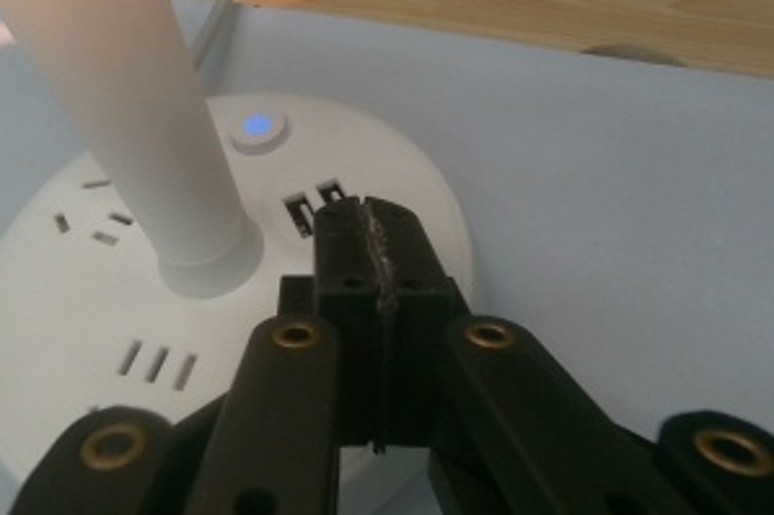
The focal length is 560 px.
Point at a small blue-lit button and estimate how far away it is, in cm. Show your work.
Position in the image: (262, 128)
Endpoints: (231, 133), (286, 133)
Span in the image = 286 − 231 = 55 px
Real span ≈ 1.5 cm
Distance from the camera = focal length × real span ÷ span in the image = 560 × 1.5 ÷ 55 = 15.3 cm
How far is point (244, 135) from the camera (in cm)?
15.0
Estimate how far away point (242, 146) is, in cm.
14.8
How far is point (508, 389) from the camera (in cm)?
6.1
